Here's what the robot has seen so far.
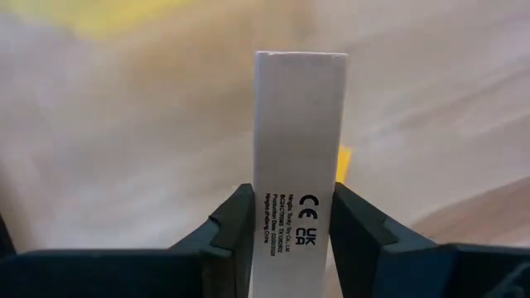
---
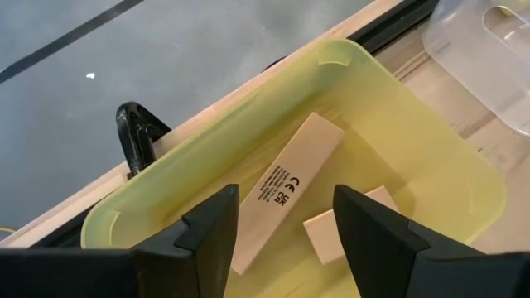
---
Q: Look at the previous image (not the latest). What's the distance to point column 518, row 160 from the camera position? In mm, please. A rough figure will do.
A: The depth is 199 mm.
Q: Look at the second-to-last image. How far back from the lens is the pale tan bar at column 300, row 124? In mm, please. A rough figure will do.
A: 88 mm.
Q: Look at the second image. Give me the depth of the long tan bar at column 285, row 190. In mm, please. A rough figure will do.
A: 181 mm from the camera.
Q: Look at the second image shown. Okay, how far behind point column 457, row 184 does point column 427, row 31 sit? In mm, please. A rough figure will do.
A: I'd say 66 mm.
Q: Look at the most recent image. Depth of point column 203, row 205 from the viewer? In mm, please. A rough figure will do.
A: It's 84 mm away.
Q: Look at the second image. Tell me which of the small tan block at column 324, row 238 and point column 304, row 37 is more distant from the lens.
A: Point column 304, row 37 lies farther out.
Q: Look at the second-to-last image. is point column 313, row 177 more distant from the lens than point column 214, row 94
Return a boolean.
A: False
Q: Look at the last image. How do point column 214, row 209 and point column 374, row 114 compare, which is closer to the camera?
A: Point column 214, row 209 is closest.
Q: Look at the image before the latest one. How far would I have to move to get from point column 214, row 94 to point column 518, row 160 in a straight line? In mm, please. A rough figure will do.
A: My estimate is 230 mm.
